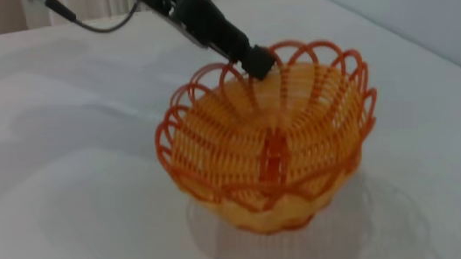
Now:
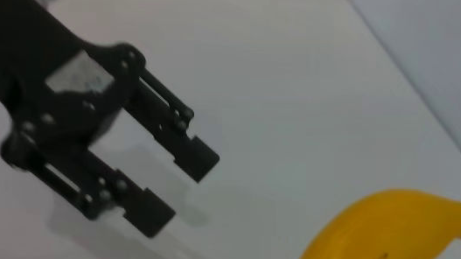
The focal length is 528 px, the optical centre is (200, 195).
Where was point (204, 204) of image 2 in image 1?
hidden
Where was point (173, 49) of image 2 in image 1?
[173, 53]
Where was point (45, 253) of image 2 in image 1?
[106, 162]
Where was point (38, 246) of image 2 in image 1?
[101, 159]
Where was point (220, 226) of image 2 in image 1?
hidden
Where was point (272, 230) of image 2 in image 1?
hidden
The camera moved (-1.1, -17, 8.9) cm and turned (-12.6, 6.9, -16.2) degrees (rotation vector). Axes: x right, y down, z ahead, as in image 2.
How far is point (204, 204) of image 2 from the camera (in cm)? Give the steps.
Same point in image 1: hidden, so can't triangulate
Depth by eye ≈ 34.3 cm
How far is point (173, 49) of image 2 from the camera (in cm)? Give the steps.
Same point in image 1: (173, 53)
Lens distortion: small
Corrected for the turn = (173, 53) rotated by (12.6, -6.9, 16.2) degrees = (166, -94)
Shift in y = -94 - 49 = -143 px
Pixels from centre = -94 - 195 = -289 px
Depth = (focal length · move down - pixels from centre · move ahead) / shift = (528 · (-17) - (-289) · 8.9) / (-143) = (-8976 - (-2572.1)) / (-143) = -6403.9 / (-143) = 44.8 cm
